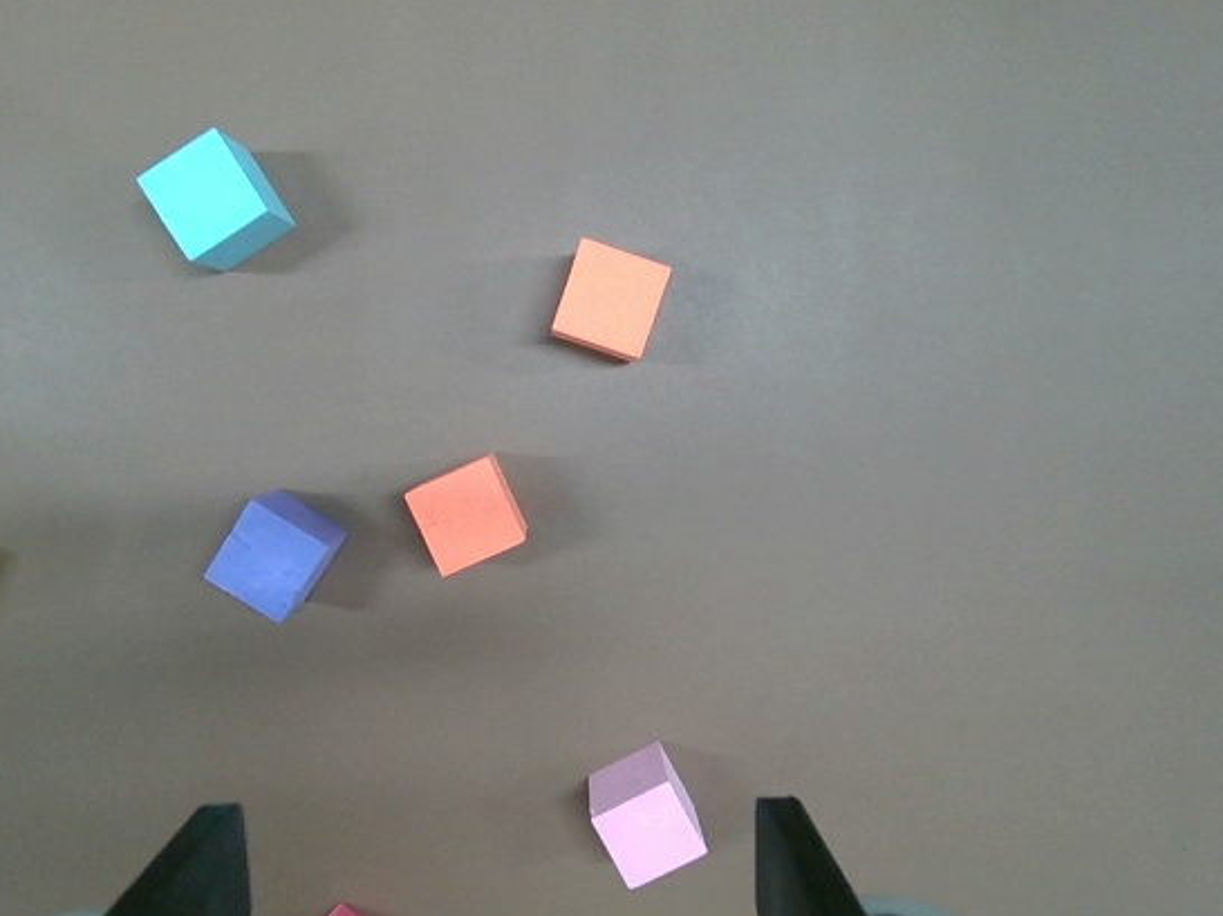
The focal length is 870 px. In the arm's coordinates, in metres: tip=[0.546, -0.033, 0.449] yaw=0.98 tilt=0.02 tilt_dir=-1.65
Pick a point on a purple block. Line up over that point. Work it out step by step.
Purple block: pixel (278, 547)
Spot straight below the gripper: (550, 500)
Offset right in the picture ≈ -0.174 m
Offset up in the picture ≈ -0.020 m
Picture right, in the arm's axes = (cos(yaw), sin(yaw)) = (cos(0.98), sin(0.98)) = (0.557, 0.830)
Picture up, in the arm's axes = (-sin(yaw), cos(yaw)) = (-0.830, 0.557)
Move = offset right * picture right + offset up * picture up = -0.174 * (0.557, 0.830) + (-0.020) * (-0.830, 0.557) = (-0.080, -0.156) m
New position = tip + move = (0.546, -0.033) + (-0.080, -0.156) = (0.466, -0.189) m
Distance to move = sqrt((-0.080)^2 + (-0.156)^2) = 0.175 m
Already lined up (within 0.02 m)? 0.175 >= 0.02, so no
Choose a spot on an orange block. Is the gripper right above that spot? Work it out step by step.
Orange block: pixel (469, 516)
Spot straight below the gripper: (550, 500)
Offset right in the picture ≈ -0.051 m
Offset up in the picture ≈ -0.002 m
Picture right, in the arm's axes = (cos(yaw), sin(yaw)) = (cos(0.98), sin(0.98)) = (0.557, 0.830)
Picture up, in the arm's axes = (-sin(yaw), cos(yaw)) = (-0.830, 0.557)
Move = offset right * picture right + offset up * picture up = -0.051 * (0.557, 0.830) + (-0.002) * (-0.830, 0.557) = (-0.027, -0.043) m
New position = tip + move = (0.546, -0.033) + (-0.027, -0.043) = (0.519, -0.076) m
Distance to move = sqrt((-0.027)^2 + (-0.043)^2) = 0.051 m
Lined up (within 0.02 m)? 0.051 >= 0.02, so no
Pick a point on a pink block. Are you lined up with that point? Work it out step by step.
Pink block: pixel (641, 811)
Spot straight below the gripper: (550, 500)
Offset right in the picture ≈ 0.060 m
Offset up in the picture ≈ -0.203 m
Picture right, in the arm's axes = (cos(yaw), sin(yaw)) = (cos(0.98), sin(0.98)) = (0.557, 0.830)
Picture up, in the arm's axes = (-sin(yaw), cos(yaw)) = (-0.830, 0.557)
Move = offset right * picture right + offset up * picture up = 0.060 * (0.557, 0.830) + (-0.203) * (-0.830, 0.557) = (0.202, -0.063) m
New position = tip + move = (0.546, -0.033) + (0.202, -0.063) = (0.748, -0.096) m
Distance to move = sqrt(0.202^2 + (-0.063)^2) = 0.212 m
Lined up (within 0.02 m)? 0.212 >= 0.02, so no
